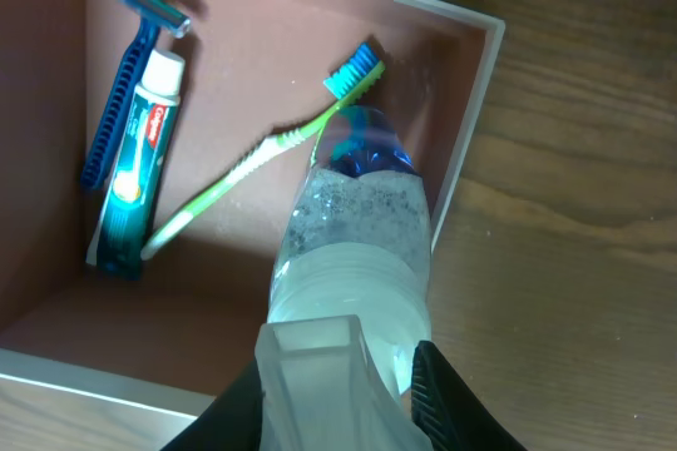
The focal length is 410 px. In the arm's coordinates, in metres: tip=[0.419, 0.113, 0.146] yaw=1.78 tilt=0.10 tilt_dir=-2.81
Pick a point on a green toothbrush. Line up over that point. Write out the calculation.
Green toothbrush: at (351, 80)
Spot straight below the gripper: (354, 198)
Error right in the picture ~ -0.002 m
Error up in the picture ~ 0.066 m
Picture right, in the arm's axes = (cos(yaw), sin(yaw)) = (cos(1.78), sin(1.78)) = (-0.208, 0.978)
Picture up, in the arm's axes = (-sin(yaw), cos(yaw)) = (-0.978, -0.208)
Move = error right * picture right + error up * picture up = -0.002 * (-0.208, 0.978) + 0.066 * (-0.978, -0.208) = (-0.064, -0.016) m
Goal = tip + move = (0.419, 0.113) + (-0.064, -0.016) = (0.355, 0.097) m
Length of the move = sqrt((-0.064)**2 + (-0.016)**2) = 0.066 m
Lined up before moving (within 0.02 m)? 0.066 >= 0.02, so no
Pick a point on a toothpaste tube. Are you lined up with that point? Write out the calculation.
Toothpaste tube: at (118, 239)
Spot straight below the gripper: (354, 198)
Error right in the picture ~ -0.141 m
Error up in the picture ~ -0.024 m
Picture right, in the arm's axes = (cos(yaw), sin(yaw)) = (cos(1.78), sin(1.78)) = (-0.208, 0.978)
Picture up, in the arm's axes = (-sin(yaw), cos(yaw)) = (-0.978, -0.208)
Move = error right * picture right + error up * picture up = -0.141 * (-0.208, 0.978) + (-0.024) * (-0.978, -0.208) = (0.053, -0.133) m
Goal = tip + move = (0.419, 0.113) + (0.053, -0.133) = (0.472, -0.020) m
Length of the move = sqrt(0.053**2 + (-0.133)**2) = 0.143 m
Lined up (within 0.02 m)? 0.143 >= 0.02, so no
